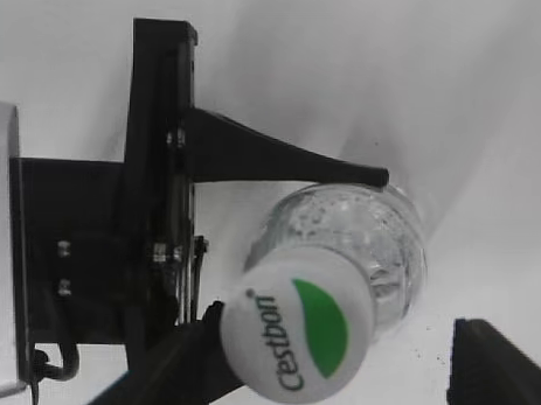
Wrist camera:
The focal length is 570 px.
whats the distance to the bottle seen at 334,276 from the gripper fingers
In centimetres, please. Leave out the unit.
2.0

